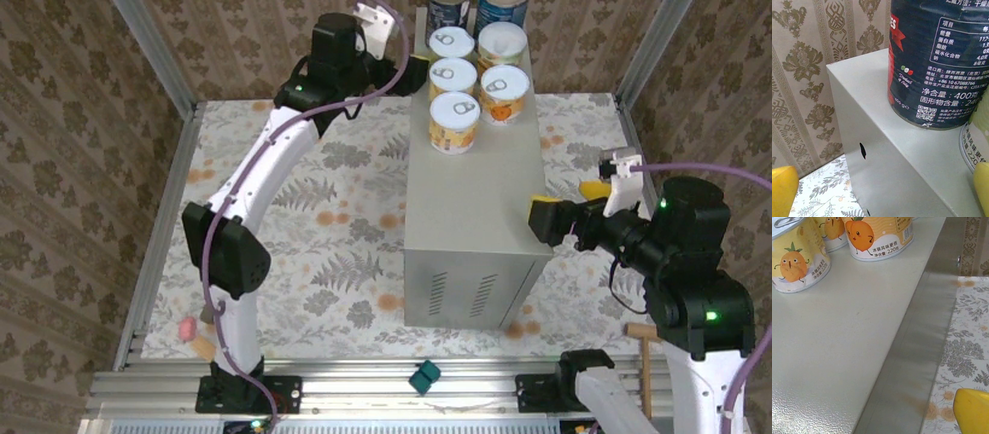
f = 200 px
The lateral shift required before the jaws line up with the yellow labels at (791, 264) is 5.9 cm left.
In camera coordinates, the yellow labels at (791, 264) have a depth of 19.5 cm.
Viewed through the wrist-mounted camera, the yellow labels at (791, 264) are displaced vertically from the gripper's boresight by 4.2 cm up.
